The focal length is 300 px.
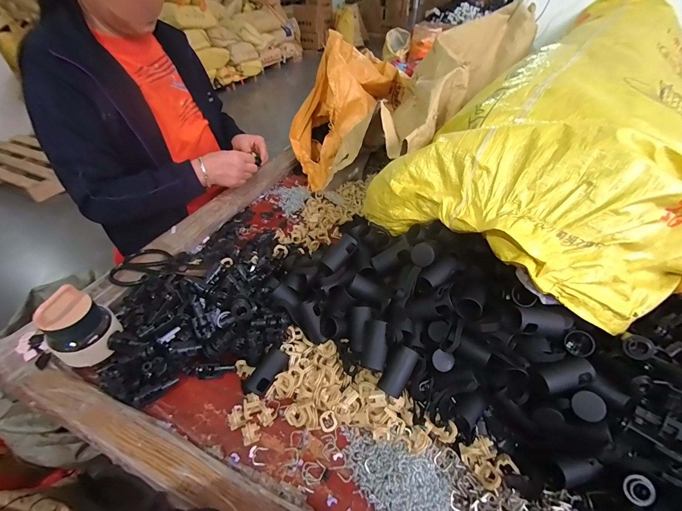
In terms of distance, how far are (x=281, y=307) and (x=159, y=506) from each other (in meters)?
0.24

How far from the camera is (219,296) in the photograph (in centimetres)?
44.7

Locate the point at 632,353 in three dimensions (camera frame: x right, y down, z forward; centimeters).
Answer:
(33.9, 11.4, 35.3)

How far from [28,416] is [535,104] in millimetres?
1066

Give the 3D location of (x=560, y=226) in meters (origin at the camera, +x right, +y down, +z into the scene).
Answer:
(0.261, -0.035, 0.361)

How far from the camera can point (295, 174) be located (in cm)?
90.5

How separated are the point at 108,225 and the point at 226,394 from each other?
0.49 m

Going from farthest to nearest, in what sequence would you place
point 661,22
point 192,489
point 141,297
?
point 661,22, point 141,297, point 192,489

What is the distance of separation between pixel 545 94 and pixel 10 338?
0.88 metres

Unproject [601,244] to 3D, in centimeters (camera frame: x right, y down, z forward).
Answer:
(30.6, -1.3, 35.5)

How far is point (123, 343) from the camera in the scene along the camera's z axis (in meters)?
0.44

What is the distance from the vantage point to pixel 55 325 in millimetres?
380

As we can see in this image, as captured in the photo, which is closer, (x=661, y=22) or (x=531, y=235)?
(x=531, y=235)

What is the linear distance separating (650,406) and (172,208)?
0.87 meters

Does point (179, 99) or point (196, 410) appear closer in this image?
point (196, 410)

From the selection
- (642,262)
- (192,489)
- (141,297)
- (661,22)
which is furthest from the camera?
(661,22)

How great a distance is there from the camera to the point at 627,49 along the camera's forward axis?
0.50m

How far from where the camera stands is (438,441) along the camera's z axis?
382 mm

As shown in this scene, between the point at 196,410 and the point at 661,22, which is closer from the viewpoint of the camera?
the point at 196,410

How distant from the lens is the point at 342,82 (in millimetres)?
762

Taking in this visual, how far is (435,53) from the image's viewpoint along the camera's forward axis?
0.67 metres

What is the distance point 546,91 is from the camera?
0.44 m

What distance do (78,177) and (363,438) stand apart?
69.9cm
